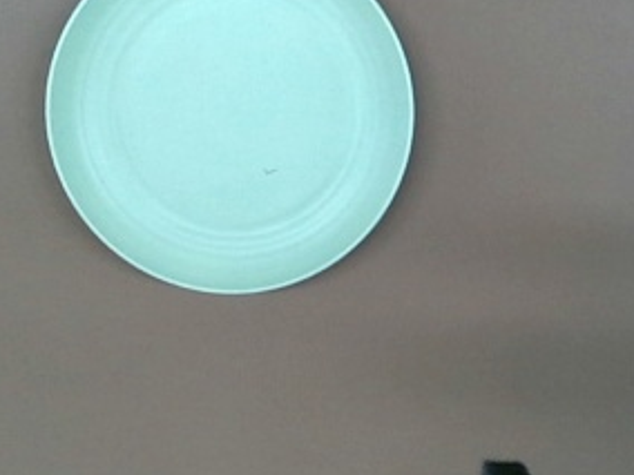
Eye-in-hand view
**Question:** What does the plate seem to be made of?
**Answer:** The plate looks like it is made of plastic.

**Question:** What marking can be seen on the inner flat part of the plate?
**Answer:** A small dark tick-like mark

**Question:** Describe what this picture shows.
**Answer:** A pale mint-green round plate sits on a plain grayish-brown surface, with a small black object just visible at the bottom edge.

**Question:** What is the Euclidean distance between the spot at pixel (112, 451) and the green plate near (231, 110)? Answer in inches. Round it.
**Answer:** ~10 inches.

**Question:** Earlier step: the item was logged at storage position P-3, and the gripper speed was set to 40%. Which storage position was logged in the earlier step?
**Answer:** P-3

